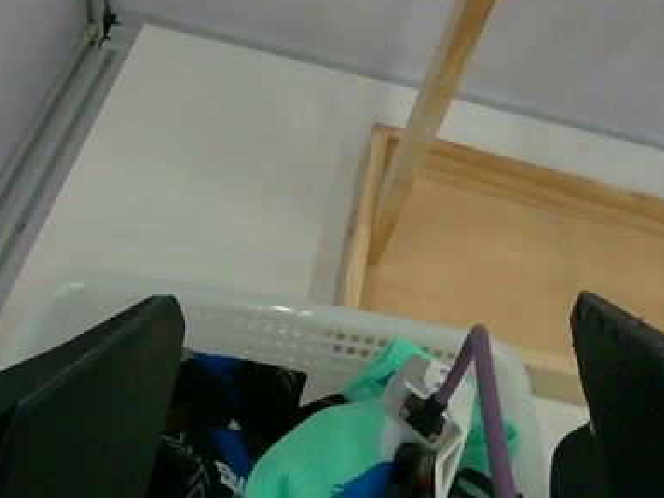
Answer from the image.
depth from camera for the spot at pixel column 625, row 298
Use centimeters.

roughly 67 centimeters

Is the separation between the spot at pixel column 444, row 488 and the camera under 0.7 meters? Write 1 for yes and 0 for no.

1

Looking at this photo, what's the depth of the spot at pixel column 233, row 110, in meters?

roughly 0.73 meters

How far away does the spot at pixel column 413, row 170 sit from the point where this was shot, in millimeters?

roughly 523 millimeters

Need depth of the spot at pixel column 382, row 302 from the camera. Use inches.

roughly 24 inches

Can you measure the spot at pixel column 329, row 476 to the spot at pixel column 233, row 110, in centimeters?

roughly 45 centimeters

